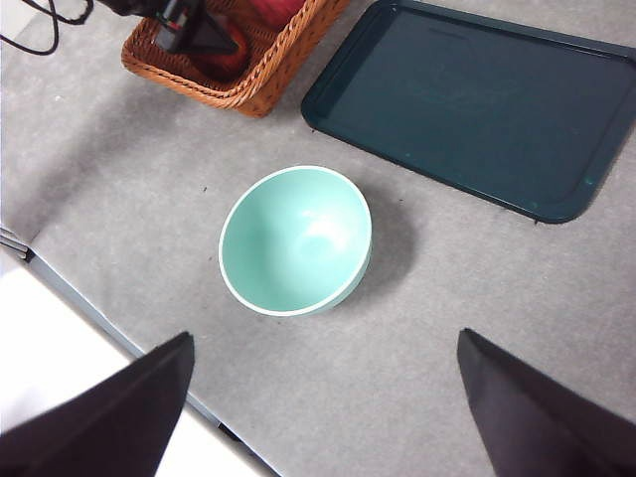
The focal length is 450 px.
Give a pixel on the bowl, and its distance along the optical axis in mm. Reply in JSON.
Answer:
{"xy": [295, 240], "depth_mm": 387}

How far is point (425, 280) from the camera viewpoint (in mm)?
343

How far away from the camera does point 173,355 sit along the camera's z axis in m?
0.107

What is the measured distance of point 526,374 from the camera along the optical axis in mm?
94

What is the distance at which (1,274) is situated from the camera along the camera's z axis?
19.54 inches

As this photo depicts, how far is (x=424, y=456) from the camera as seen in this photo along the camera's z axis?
29.8 cm

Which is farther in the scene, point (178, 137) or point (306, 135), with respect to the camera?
point (178, 137)

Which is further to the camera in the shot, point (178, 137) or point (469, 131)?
point (178, 137)

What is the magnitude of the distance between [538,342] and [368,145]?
8.17 inches

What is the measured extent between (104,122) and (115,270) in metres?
0.201

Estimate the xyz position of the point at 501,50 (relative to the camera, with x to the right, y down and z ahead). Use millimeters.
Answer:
(154, -165, 396)

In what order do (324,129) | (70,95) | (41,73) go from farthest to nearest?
(41,73)
(70,95)
(324,129)

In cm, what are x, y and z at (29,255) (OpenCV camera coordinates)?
(-32.5, 2.1, 49.3)

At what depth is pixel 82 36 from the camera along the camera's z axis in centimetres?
62.3

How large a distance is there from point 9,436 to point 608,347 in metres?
0.320

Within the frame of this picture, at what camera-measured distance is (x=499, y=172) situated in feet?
1.156

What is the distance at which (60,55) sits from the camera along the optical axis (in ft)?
2.044

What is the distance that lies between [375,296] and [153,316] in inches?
8.05
